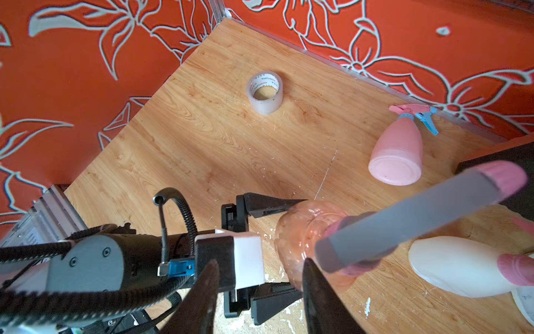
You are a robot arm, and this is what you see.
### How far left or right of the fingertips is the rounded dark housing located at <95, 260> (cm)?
Roughly 13.1 centimetres left.

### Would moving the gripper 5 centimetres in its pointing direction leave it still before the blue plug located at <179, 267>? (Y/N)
N.

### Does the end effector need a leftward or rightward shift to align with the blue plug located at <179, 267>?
For the blue plug located at <179, 267>, it's left.

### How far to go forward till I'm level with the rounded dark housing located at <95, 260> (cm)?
I'd say 3.6 centimetres.

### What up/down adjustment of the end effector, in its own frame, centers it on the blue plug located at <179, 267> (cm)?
Move the gripper 3.4 centimetres down.

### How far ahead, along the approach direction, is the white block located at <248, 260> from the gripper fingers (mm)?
Approximately 28 millimetres.

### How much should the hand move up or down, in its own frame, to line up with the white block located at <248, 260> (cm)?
It's 3.0 centimetres down.

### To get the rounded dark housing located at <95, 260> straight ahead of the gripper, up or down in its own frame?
It's down.

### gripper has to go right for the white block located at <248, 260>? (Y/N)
N.

